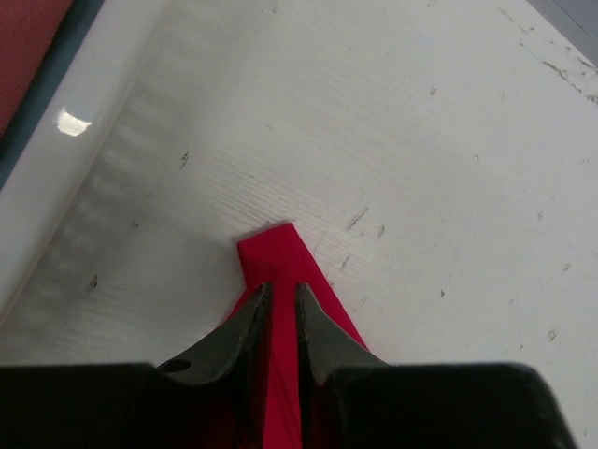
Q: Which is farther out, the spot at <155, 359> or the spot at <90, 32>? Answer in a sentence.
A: The spot at <155, 359> sits farther back.
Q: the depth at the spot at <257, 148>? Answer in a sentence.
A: It's 0.162 meters away.
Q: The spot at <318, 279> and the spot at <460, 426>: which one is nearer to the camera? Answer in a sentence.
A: The spot at <460, 426> sits closer.
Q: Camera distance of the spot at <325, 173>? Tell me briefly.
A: 0.174 meters.
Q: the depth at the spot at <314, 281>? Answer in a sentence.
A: That's 0.171 meters.
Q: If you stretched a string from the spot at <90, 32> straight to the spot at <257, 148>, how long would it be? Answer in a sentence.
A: The distance is about 0.076 meters.
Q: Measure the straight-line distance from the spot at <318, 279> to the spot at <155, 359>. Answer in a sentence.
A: It's about 0.081 meters.
